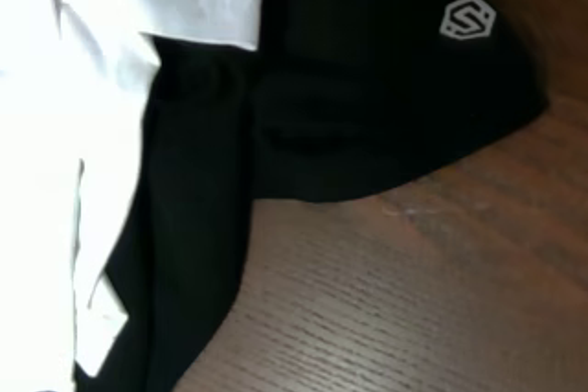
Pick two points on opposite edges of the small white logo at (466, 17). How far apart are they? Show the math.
Physical size ≈ 1.7 cm
Opposite edges: (443, 17), (495, 17)
Apparent size = 495 - 443 = 52 px
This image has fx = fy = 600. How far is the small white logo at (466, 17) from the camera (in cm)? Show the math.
Depth = focal length × physical size / apparent size = 600 × 1.7 / 52 = 19.6 cm
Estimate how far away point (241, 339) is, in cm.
24.1
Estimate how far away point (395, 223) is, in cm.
22.7
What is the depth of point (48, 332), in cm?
23.9
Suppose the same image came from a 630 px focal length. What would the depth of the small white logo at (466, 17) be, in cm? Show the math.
Depth = focal length × physical size / apparent size = 630 × 1.7 / 52 = 20.6 cm
